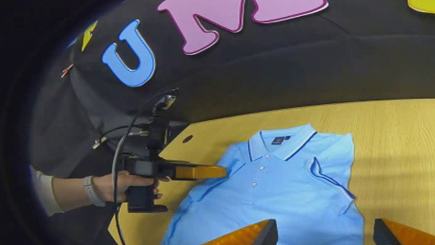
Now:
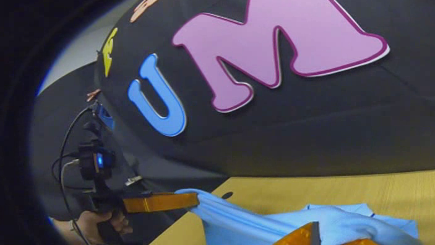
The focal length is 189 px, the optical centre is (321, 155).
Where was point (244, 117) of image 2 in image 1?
[207, 57]
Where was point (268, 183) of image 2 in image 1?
[224, 121]
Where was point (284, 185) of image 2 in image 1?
[239, 120]
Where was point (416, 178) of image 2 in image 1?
[353, 107]
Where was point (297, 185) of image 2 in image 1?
[250, 118]
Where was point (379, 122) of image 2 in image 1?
[317, 56]
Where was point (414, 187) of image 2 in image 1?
[351, 113]
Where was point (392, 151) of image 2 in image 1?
[330, 80]
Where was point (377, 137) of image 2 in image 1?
[316, 68]
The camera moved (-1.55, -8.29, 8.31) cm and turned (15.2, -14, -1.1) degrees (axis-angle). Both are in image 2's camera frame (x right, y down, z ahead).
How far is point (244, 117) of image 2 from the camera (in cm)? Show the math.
Same point in image 1: (207, 57)
Lens distortion: too large to triangulate
Estimated depth ≈ 38.7 cm
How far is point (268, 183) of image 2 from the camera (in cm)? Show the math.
Same point in image 1: (224, 121)
Lens distortion: too large to triangulate
Estimated depth ≈ 63.1 cm
